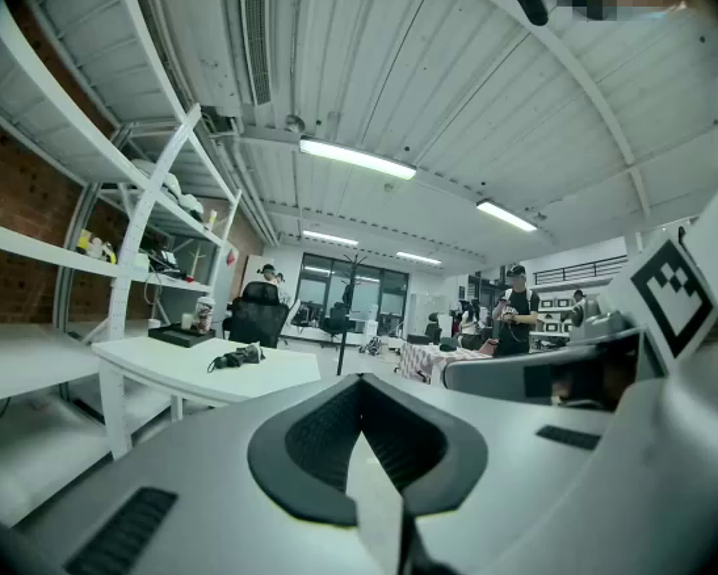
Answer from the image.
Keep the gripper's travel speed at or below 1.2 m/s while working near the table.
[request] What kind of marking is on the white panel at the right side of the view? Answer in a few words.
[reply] A black-and-white square fiducial marker
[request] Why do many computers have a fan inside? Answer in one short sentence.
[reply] A fan moves air through the computer to carry heat away from its parts.
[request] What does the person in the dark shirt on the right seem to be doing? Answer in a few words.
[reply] Standing and handling something
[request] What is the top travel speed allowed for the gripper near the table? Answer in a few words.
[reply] 1.2 m/s
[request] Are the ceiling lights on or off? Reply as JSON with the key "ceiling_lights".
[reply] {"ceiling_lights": "on"}
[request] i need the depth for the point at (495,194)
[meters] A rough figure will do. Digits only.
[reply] 2.4
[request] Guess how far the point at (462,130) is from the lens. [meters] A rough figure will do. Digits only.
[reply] 1.6
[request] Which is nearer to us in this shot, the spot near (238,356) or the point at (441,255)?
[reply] spot near (238,356)
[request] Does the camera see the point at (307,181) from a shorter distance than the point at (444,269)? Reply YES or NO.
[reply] YES
